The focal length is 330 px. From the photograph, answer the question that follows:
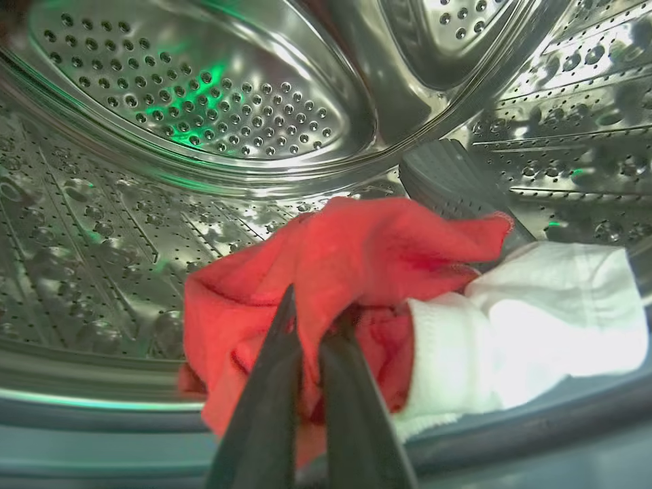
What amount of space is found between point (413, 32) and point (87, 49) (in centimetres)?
27.2

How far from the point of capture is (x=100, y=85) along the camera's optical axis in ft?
0.927

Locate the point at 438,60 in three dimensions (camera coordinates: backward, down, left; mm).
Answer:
(-301, -162, -99)

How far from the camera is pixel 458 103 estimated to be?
0.321m

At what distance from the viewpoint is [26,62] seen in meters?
0.256

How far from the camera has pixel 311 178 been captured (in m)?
0.367

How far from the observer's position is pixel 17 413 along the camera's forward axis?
99 millimetres

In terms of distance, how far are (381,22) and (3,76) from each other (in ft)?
1.014

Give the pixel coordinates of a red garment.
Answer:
[364, 250]

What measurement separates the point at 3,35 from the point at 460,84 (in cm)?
38.2

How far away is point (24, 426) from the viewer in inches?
3.91

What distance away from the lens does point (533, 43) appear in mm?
272

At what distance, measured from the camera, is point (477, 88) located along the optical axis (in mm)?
307

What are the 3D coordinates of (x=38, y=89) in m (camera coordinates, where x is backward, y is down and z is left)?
(-0.264, -0.131, 0.241)

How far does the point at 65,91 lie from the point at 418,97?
1.049ft
